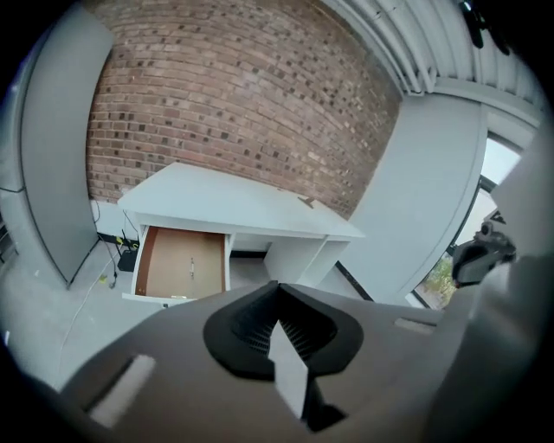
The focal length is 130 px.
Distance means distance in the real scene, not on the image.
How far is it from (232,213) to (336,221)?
2.268ft

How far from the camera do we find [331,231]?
2.071ft

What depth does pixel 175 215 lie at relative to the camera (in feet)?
0.93

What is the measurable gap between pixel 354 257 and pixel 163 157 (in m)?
2.16

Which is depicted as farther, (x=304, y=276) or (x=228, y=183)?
(x=304, y=276)

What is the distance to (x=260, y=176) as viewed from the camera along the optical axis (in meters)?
0.95

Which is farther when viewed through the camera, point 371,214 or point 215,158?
point 371,214

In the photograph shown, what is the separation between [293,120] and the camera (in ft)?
2.64

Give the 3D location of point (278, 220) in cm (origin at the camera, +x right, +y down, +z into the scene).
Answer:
(0.5, 0.1, 49.7)

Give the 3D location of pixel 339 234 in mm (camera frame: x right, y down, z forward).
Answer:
(334, 75, 655)

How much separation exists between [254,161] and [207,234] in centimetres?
60.8

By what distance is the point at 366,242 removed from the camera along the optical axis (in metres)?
1.44

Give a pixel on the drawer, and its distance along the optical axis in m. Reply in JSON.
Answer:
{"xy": [182, 265], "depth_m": 0.418}

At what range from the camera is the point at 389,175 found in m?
1.25

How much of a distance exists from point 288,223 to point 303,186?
2.402ft

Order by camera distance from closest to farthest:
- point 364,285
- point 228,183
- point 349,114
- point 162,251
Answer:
point 162,251, point 228,183, point 349,114, point 364,285

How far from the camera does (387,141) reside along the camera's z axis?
1.21 meters

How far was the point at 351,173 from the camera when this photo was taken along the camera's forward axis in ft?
4.19
